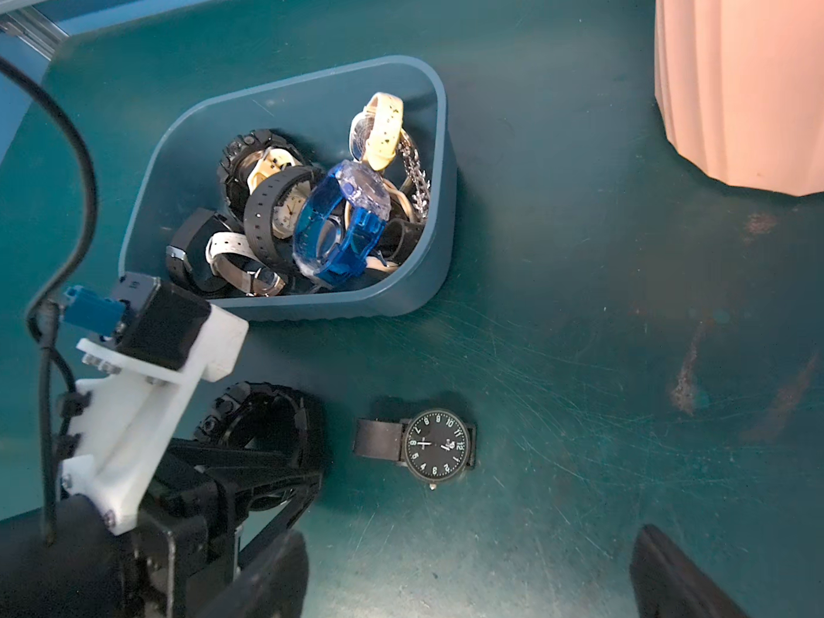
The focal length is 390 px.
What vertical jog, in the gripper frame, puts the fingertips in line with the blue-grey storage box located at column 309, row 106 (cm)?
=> Go 10.1 centimeters up.
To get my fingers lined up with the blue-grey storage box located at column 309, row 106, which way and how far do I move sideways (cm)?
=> Close to 11.5 centimeters left.
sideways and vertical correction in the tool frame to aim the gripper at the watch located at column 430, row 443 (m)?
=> Shift 0.018 meters left and 0.071 meters down.
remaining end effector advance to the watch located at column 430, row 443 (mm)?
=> Something like 122 millimeters.
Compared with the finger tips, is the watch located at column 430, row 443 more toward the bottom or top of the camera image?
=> The watch located at column 430, row 443 is nearer the top of the camera image than the finger tips.
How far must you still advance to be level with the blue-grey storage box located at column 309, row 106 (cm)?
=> 27.5 centimeters.
